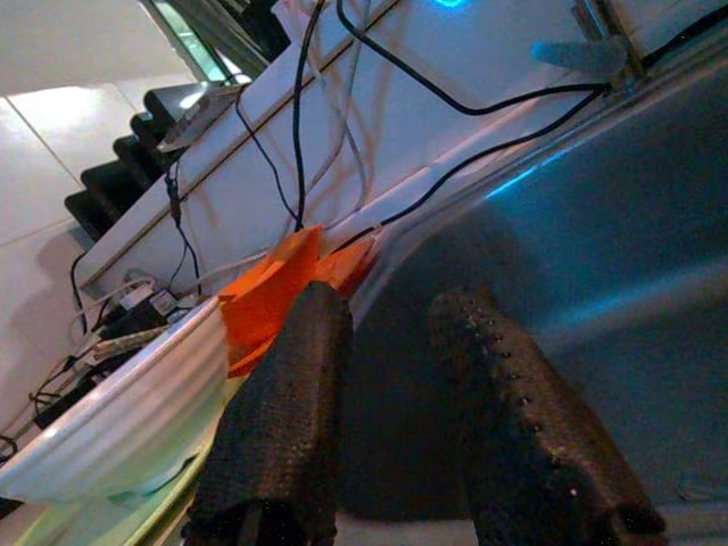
How far into the scene is the spot at pixel (83, 348), counting from the camera, in inches? Return JSON.
Answer:
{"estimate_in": 30}
Estimate the camera's range to the spot at pixel (124, 447). I need it in inches. Return JSON.
Answer:
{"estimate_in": 10}
Tell me the distance between the spot at pixel (416, 270) and the spot at pixel (472, 222). I need it in inches. Return JSON.
Answer:
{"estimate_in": 3}
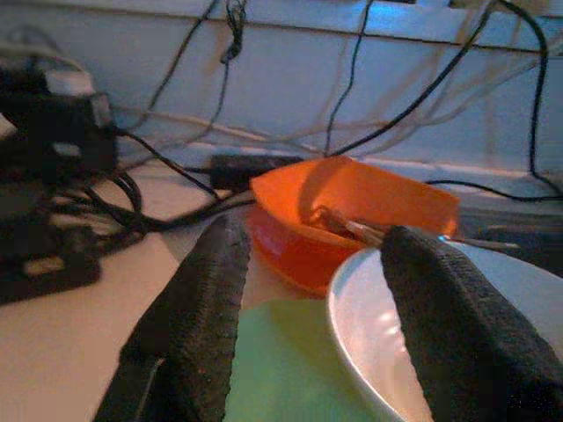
How far into the scene is the spot at pixel (304, 221), counting from the camera, in inches? Return JSON.
Answer:
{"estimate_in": 15}
Estimate the camera's range to the spot at pixel (319, 195). I need it in inches. Return JSON.
Answer:
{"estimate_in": 16}
Tell me the distance between the spot at pixel (369, 337) and the spot at pixel (209, 214). I need it in inches. Return JSON.
Answer:
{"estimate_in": 9}
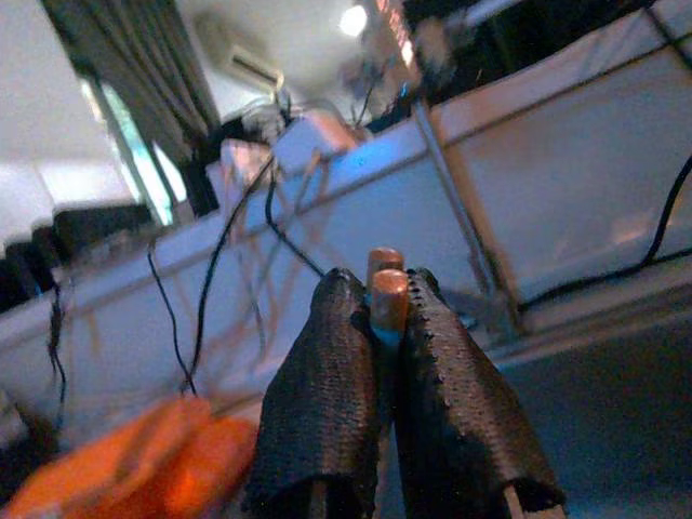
How far into the scene is the spot at pixel (614, 340), counting from the camera, in inches? Return JSON.
Answer:
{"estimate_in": 14}
Estimate the camera's range to the spot at pixel (380, 285). I need it in inches. Return JSON.
Answer:
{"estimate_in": 3}
Tell me the distance between the spot at pixel (245, 171) and the spot at pixel (596, 55). I need it in inches. Return JSON.
Answer:
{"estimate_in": 15}
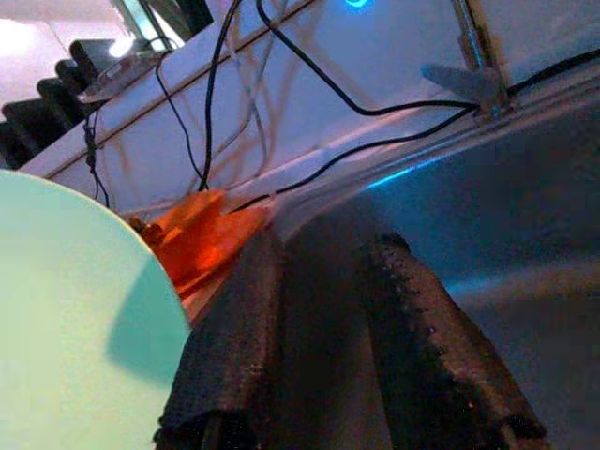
How far into the scene is the spot at pixel (238, 126), counting from the camera, in inches? Return JSON.
Answer:
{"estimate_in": 21}
Estimate the camera's range to the spot at pixel (508, 27). I need it in inches. Return JSON.
Answer:
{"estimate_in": 15}
Tell me the distance between the spot at pixel (352, 167) and the spot at pixel (238, 126). I need it in inches. Return JSON.
Answer:
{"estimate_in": 7}
